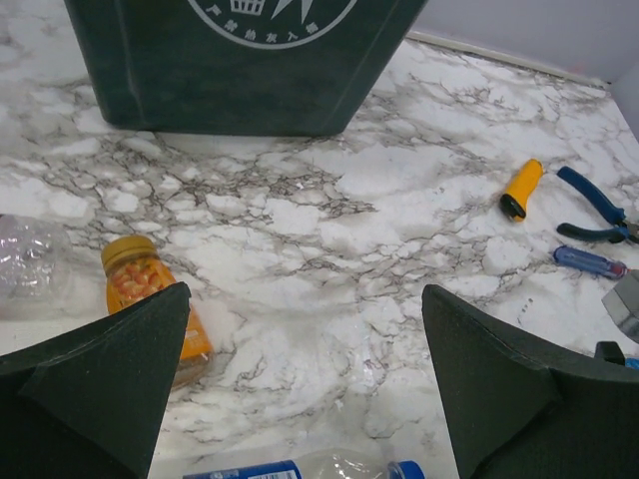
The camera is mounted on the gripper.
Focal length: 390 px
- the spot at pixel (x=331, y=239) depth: 406 millimeters.
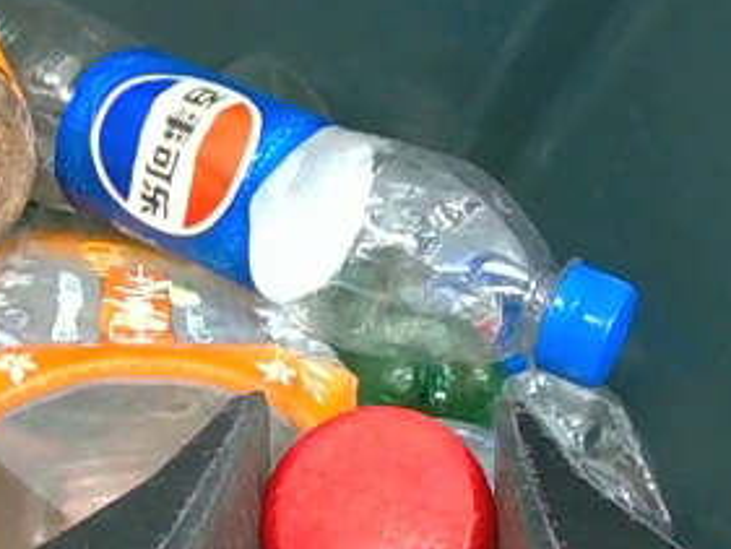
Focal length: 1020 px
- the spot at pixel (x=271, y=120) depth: 288 millimeters.
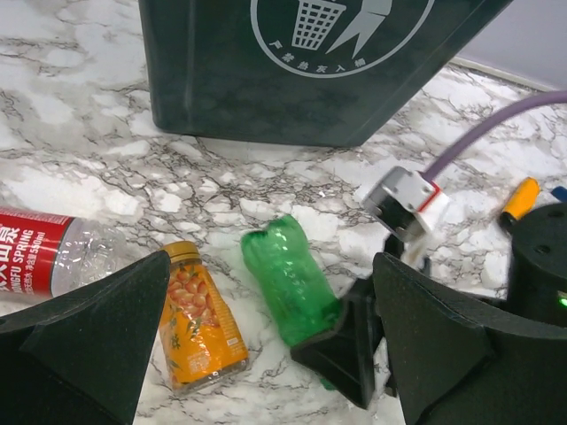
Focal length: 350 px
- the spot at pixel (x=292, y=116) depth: 361 millimeters.
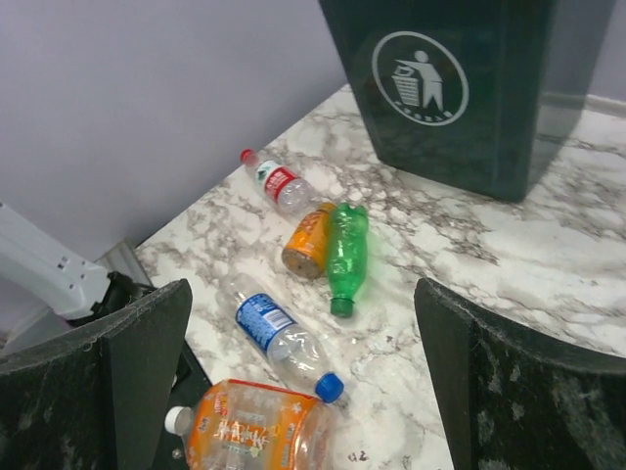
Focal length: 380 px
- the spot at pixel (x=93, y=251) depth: 770 millimeters.
